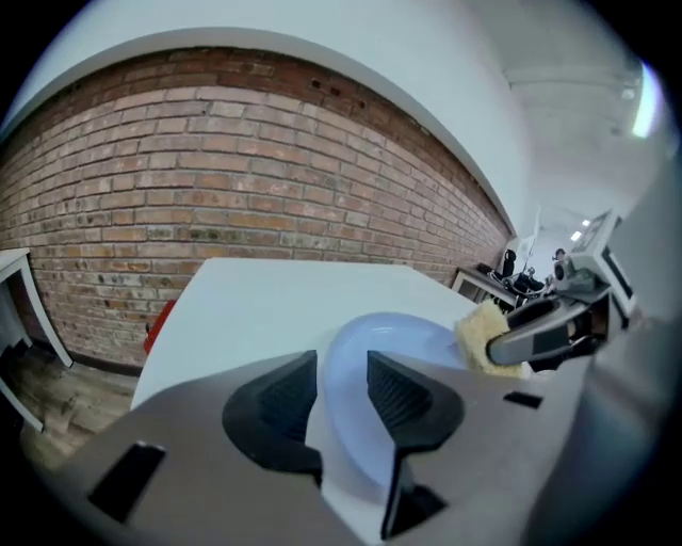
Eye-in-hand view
Is the surface at (471, 163) further back in the scene than the plate at (421, 334)?
Yep.

how far away is the plate at (421, 334) from the surface at (401, 162)
No need to be exact.
76 centimeters.

Let me know the depth of the surface at (434, 300). No need to be exact.
45 centimeters.

What's the camera's distance to the surface at (401, 162)? No need to be exact.
65 centimeters.

distance the surface at (448, 314) and the surface at (471, 163)
No need to be exact.
100 centimeters.

From this vantage point, how far off is the surface at (380, 378)? No need to be exact.
8 centimeters.

The surface at (380, 378) and the surface at (434, 300): distance? No need to be exact.
46 centimeters.

